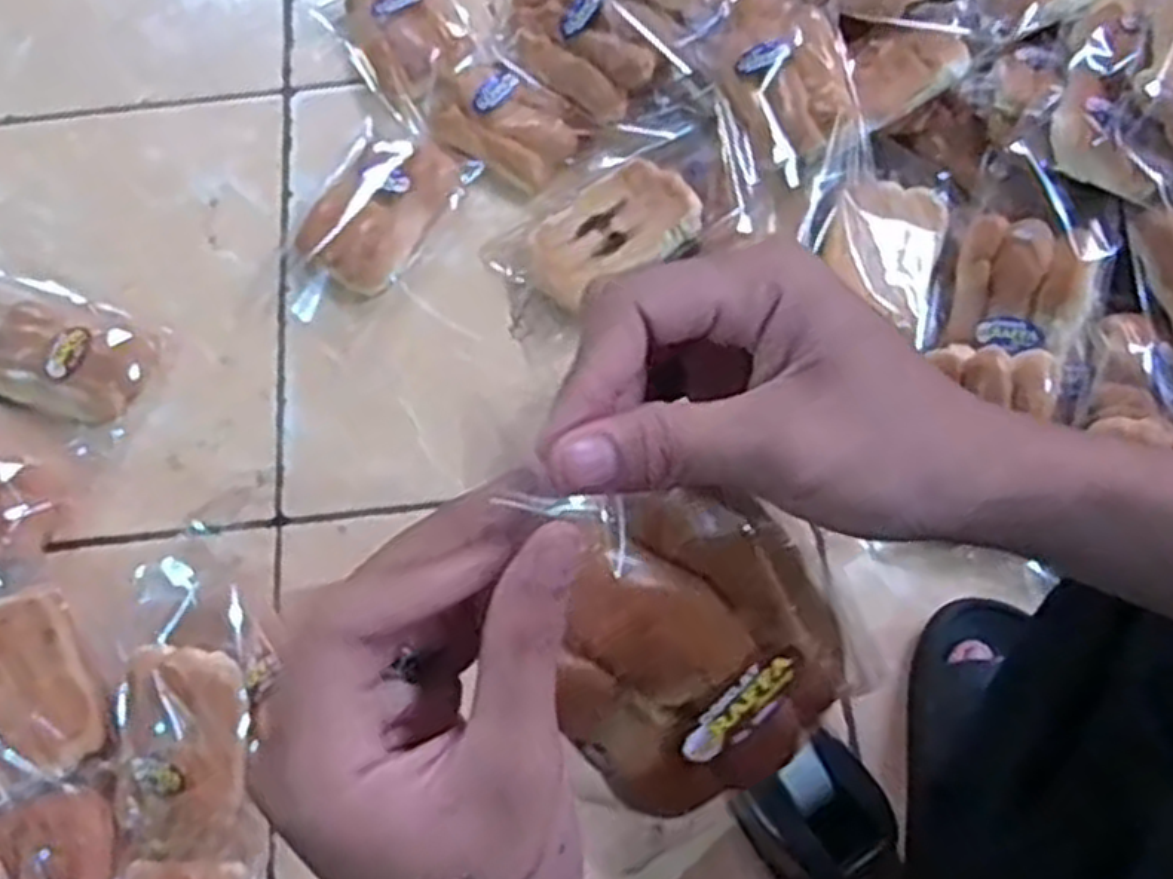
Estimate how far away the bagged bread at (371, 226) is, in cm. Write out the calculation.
Edge pixels: (433, 142), (299, 317)
Actual size: about 18.3 cm
Size in the image = sqrt((433 - 299)^2 + (317 - 142)^2) = 220 px
Focal length: about 1060 px
Distance = focal length * actual size / size in the image = 1060 * 18.3 / 220 = 88.2 cm
